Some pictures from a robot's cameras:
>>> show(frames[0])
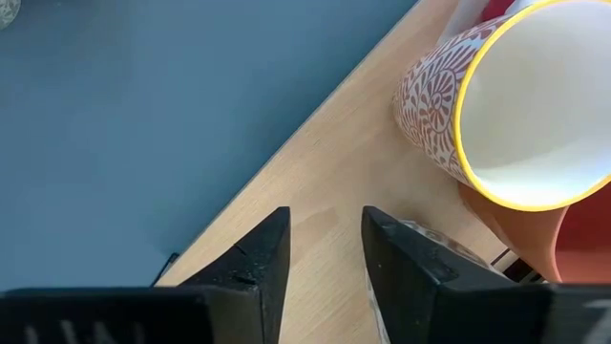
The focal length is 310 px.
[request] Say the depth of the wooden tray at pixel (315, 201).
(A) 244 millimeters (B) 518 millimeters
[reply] A
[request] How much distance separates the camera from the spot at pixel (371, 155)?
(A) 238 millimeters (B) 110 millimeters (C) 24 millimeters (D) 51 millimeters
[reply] A
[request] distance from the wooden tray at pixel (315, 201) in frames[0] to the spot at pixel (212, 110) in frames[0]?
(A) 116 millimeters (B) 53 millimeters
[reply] A
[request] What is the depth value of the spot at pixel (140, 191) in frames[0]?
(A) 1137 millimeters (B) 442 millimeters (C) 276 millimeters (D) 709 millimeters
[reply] C
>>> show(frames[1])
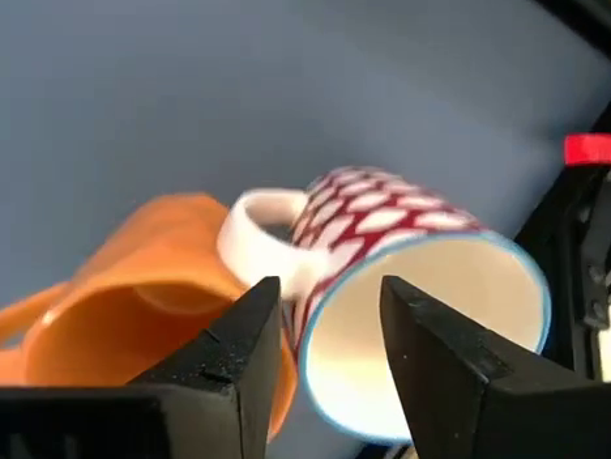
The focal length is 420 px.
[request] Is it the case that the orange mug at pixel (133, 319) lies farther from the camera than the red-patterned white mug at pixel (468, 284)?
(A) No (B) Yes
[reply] B
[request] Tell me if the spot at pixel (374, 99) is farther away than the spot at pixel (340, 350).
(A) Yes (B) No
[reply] A
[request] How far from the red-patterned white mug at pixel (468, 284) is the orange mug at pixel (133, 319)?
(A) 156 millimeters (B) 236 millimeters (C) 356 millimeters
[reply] A
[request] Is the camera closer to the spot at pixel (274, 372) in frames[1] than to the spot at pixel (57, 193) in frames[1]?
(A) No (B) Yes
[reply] B
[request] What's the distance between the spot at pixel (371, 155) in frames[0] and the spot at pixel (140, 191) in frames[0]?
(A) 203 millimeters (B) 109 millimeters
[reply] A
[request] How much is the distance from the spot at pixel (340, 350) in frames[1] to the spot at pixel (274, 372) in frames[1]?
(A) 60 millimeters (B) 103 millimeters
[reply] A
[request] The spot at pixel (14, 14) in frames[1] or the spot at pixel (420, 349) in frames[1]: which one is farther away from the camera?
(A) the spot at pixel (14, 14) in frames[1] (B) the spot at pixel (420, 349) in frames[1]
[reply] A
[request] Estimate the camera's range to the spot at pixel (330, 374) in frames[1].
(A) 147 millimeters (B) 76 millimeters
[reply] A
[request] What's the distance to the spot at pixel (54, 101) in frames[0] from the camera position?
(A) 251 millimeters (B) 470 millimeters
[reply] A
